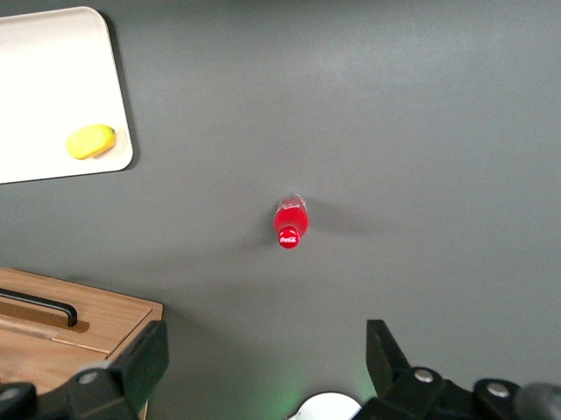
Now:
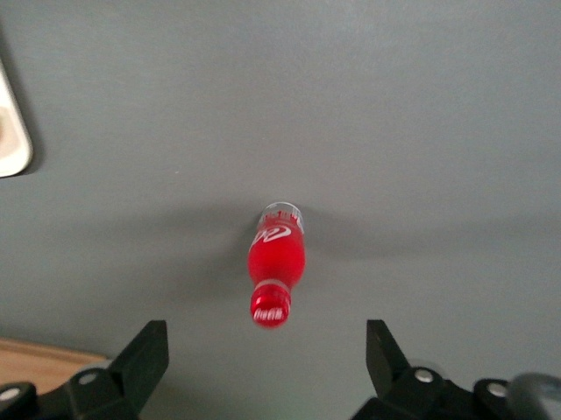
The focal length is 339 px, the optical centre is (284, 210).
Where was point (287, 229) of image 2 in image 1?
[297, 205]
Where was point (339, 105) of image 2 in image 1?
[332, 132]
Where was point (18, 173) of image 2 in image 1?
[122, 169]
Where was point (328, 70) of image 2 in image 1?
[325, 110]
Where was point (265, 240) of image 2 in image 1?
[284, 208]
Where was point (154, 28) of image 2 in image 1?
[219, 81]
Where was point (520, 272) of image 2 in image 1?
[454, 248]
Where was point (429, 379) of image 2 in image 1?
on the gripper
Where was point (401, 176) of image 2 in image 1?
[372, 179]
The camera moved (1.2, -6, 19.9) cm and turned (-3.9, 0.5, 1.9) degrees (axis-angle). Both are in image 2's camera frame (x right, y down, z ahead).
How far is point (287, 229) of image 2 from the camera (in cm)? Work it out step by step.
In image 1: (297, 205)
Lens distortion: small
Corrected for the turn = (297, 205) rotated by (3.9, -0.5, -1.9) degrees = (294, 181)
Shift in y = 181 - 229 = -48 px
Pixels from centre = 181 - 210 = -29 px
Depth = (focal length * move down - pixels from centre * move ahead) / shift = (339 * (-6) - (-29) * 19.9) / (-48) = (-2034 - (-577.1)) / (-48) = -1456.9 / (-48) = 30.4 cm
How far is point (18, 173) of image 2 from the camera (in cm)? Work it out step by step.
In image 1: (122, 169)
Lens distortion: small
Corrected for the turn = (122, 169) rotated by (3.9, -0.5, -1.9) degrees = (115, 151)
Shift in x = 115 - 18 = 97 px
Pixels from centre = 115 - 284 = -169 px
Depth = (focal length * move right - pixels from centre * move ahead) / shift = (339 * 1.2 - (-169) * 19.9) / 97 = (406.8 - (-3363.1)) / 97 = 3769.9 / 97 = 38.9 cm
